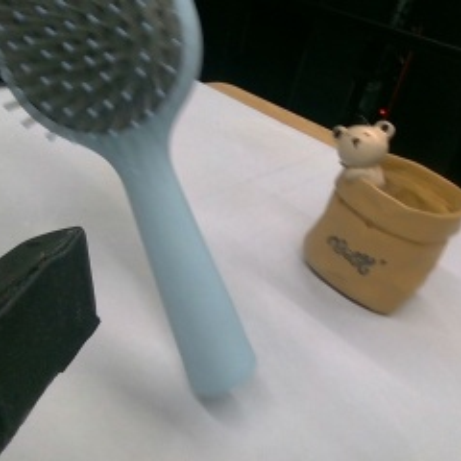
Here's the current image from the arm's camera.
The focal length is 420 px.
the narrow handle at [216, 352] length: 10.3 cm
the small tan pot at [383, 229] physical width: 7.2 cm
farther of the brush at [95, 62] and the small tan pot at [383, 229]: the small tan pot
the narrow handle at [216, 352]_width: 2.3 cm
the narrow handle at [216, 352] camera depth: 17.1 cm
